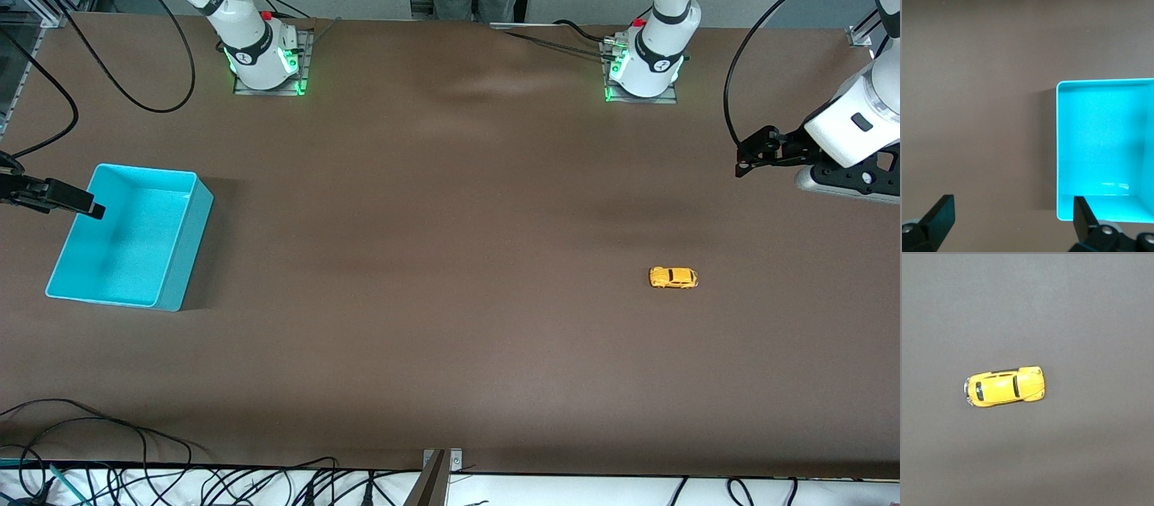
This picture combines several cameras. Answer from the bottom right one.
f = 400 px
gripper opening for the yellow beetle car near (1005,385) - 44 millimeters
the yellow beetle car near (1005,385) size along longest axis - 111 millimeters
lens-to-yellow beetle car near (1005,385) distance - 539 millimeters
